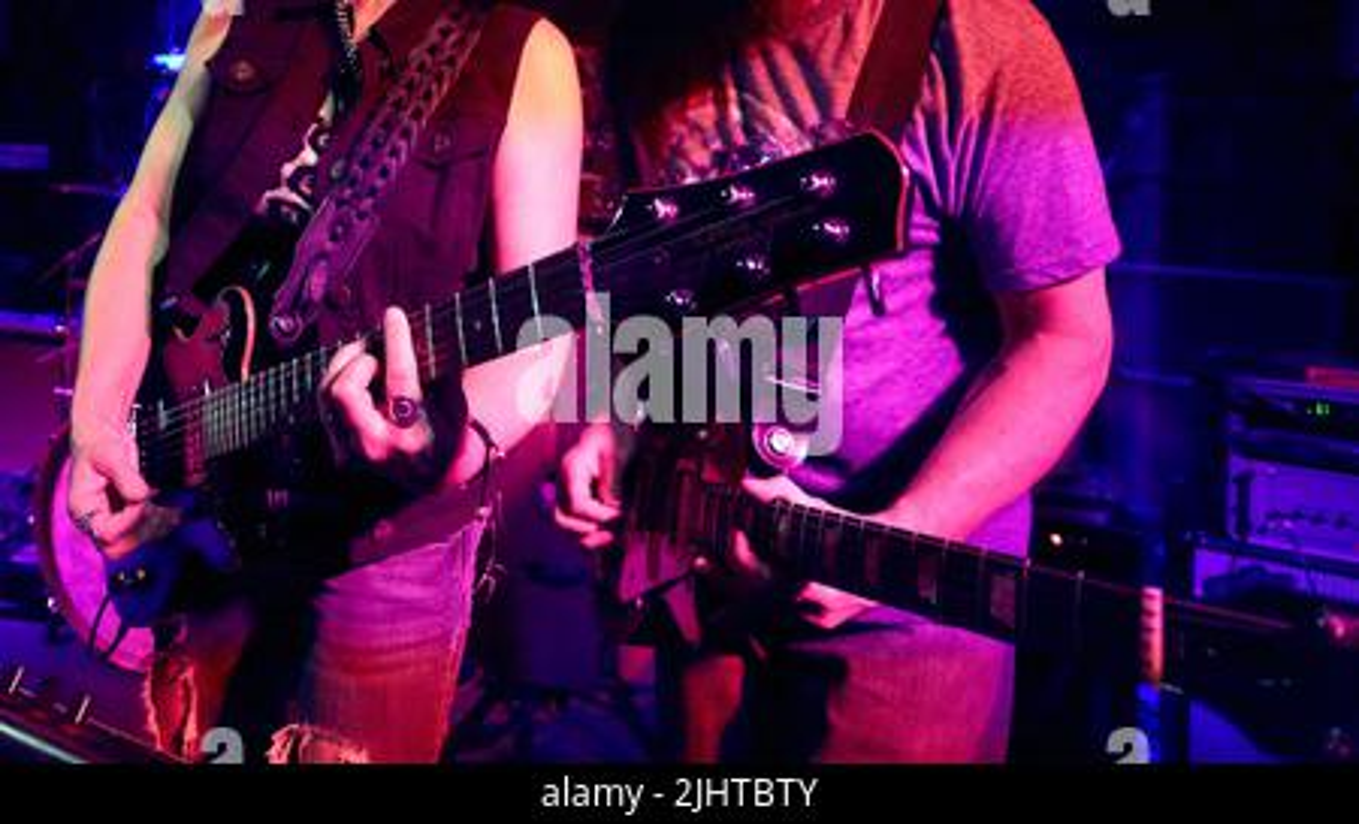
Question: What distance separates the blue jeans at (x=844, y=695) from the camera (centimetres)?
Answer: Depth: 171.7 centimetres.

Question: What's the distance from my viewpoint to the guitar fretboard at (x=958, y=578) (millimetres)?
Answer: Maybe 1552 millimetres.

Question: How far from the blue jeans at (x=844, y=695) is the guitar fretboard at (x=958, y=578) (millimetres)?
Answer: About 230 millimetres.

